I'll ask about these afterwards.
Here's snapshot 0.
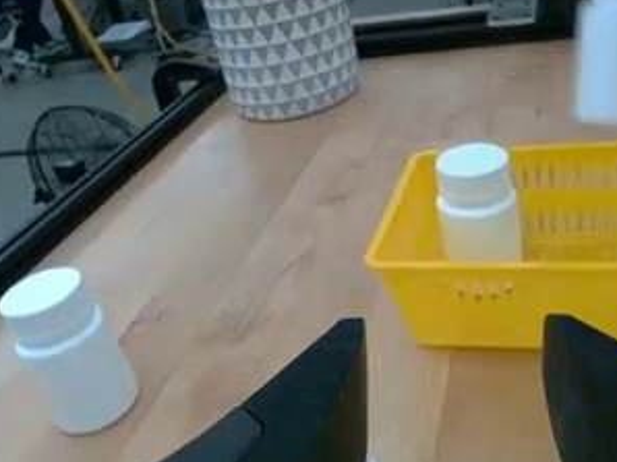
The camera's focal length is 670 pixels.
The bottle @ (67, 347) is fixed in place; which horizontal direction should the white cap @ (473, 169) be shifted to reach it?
left
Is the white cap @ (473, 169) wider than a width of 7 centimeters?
nope
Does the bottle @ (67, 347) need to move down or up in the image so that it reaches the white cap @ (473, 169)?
up
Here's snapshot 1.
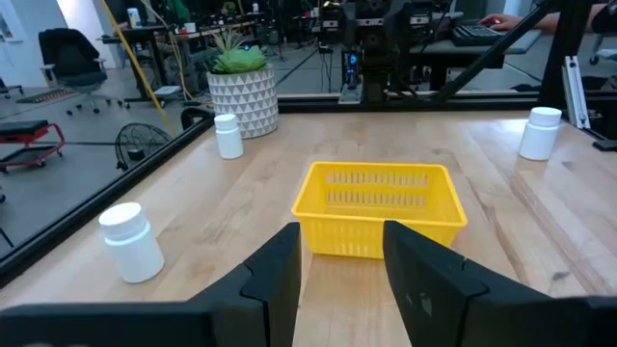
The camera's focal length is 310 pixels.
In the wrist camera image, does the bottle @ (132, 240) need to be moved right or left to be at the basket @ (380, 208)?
right
